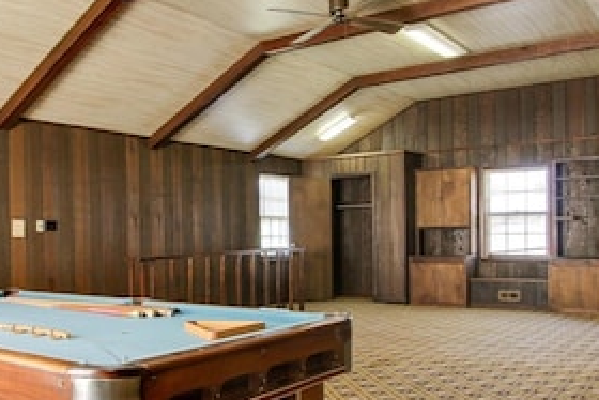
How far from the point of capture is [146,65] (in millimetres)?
7083

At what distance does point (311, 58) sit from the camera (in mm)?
8495

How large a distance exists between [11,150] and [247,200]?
426cm

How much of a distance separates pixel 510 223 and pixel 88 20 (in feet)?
24.1

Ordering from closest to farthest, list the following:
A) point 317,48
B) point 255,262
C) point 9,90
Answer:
point 9,90 → point 317,48 → point 255,262

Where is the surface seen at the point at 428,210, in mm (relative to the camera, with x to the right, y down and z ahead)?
(2114, 216, 10909)

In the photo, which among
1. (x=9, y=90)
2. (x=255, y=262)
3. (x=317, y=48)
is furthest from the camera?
(x=255, y=262)

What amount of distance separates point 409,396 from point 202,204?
17.9 ft

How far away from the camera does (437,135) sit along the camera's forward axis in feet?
36.3

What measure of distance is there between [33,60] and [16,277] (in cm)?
242

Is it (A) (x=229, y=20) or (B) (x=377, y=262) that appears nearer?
(A) (x=229, y=20)

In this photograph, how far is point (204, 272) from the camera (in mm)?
9107

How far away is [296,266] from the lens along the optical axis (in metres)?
10.3

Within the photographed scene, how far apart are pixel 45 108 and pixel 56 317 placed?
4.66m

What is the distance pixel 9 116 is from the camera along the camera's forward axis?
6.65 m

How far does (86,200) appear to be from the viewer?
7.73 meters

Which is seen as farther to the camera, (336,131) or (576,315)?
(336,131)

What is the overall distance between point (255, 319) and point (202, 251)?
6795mm

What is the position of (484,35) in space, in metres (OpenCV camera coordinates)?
(2.11, -1.90, 7.84)

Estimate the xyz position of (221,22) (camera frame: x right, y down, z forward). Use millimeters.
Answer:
(-882, -1899, 6853)

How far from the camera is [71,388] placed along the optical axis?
1.72 m

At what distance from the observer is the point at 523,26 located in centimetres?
753

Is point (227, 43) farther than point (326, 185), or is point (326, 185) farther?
point (326, 185)
